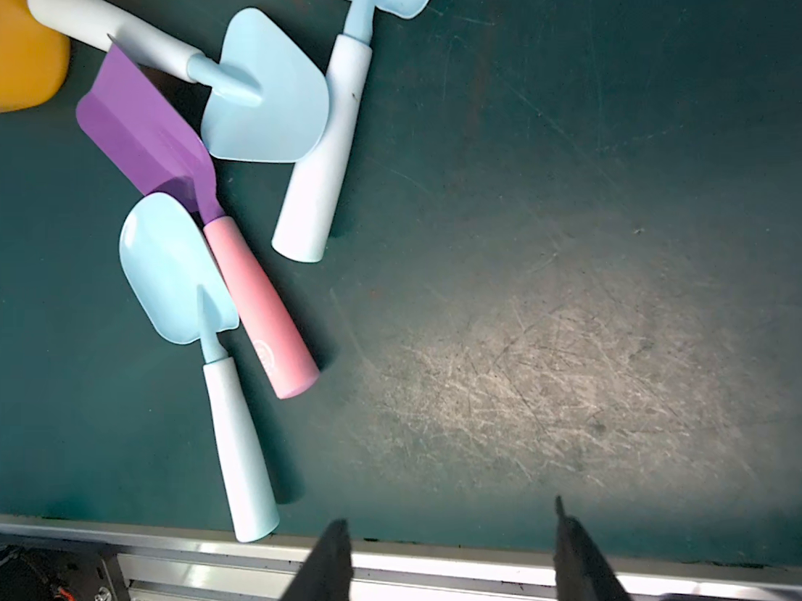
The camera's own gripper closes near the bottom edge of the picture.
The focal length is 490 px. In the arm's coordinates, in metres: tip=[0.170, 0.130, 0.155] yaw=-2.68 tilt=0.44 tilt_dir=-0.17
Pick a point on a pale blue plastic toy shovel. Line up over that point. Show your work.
Pale blue plastic toy shovel: at (169, 265)
Where the gripper would land: (556, 333)
Offset right in the picture ≈ -0.233 m
Offset up in the picture ≈ 0.016 m
Picture right, in the arm's axes = (cos(yaw), sin(yaw)) = (cos(-2.68), sin(-2.68)) = (-0.895, -0.445)
Picture up, in the arm's axes = (-sin(yaw), cos(yaw)) = (0.445, -0.895)
Move = offset right × picture right + offset up × picture up = -0.233 × (-0.895, -0.445) + 0.016 × (0.445, -0.895) = (0.216, 0.089) m
New position = tip + move = (0.170, 0.130) + (0.216, 0.089) = (0.386, 0.219) m
Length of the move = √(0.216² + 0.089²) = 0.234 m
Lined up already (within 0.02 m)? 0.234 ≥ 0.02, so no
